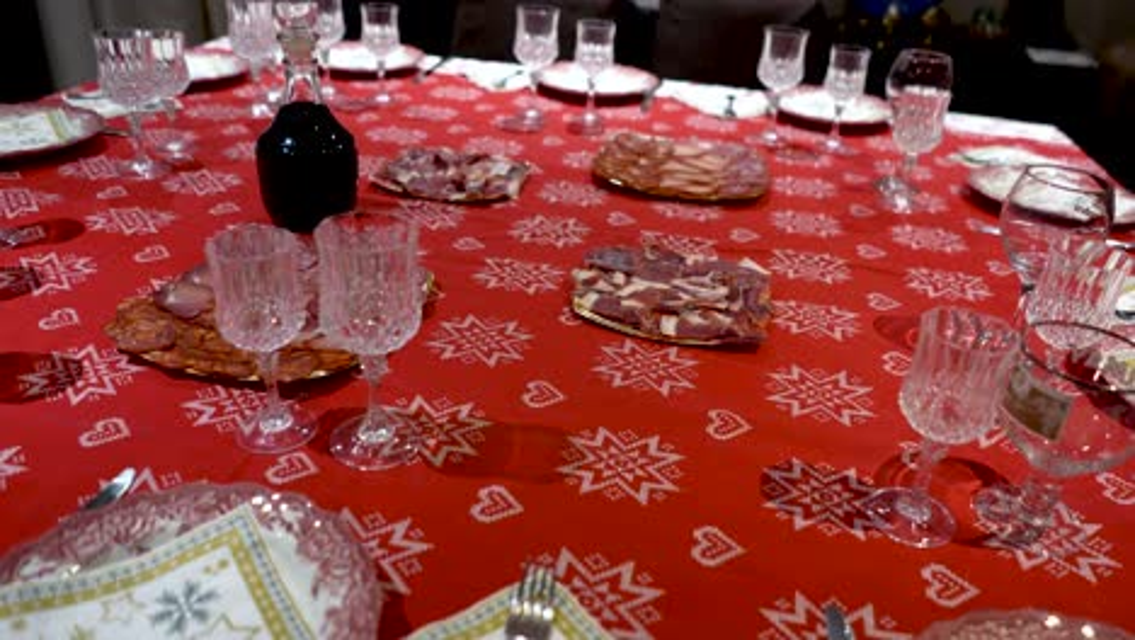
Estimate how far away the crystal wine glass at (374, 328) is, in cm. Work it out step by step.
Opposite edges: (365, 212), (375, 471)
Actual span ~ 22.3 cm
Span in the image = sqrt((375 - 365)**2 + (471 - 212)**2) = 259 px
Focal length ~ 890 px
Distance = focal length * actual span / span in the image = 890 * 22.3 / 259 = 76.6 cm
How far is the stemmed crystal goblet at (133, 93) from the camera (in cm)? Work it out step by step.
Opposite edges: (121, 27), (139, 178)
Actual span ~ 22.5 cm
Span in the image = sqrt((139 - 121)**2 + (178 - 27)**2) = 152 px
Distance = focal length * actual span / span in the image = 890 * 22.5 / 152 = 131.7 cm
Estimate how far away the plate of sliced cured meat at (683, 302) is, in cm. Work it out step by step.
Opposite edges: (572, 281), (772, 311)
Actual span ~ 23.9 cm
Span in the image = sqrt((772 - 572)**2 + (311 - 281)**2) = 202 px
Distance = focal length * actual span / span in the image = 890 * 23.9 / 202 = 105.3 cm
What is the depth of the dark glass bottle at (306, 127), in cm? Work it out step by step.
Opposite edges: (307, 20), (307, 234)
Actual span ~ 27.1 cm
Span in the image = 234 - 20 = 214 px
Distance = focal length * actual span / span in the image = 890 * 27.1 / 214 = 112.7 cm
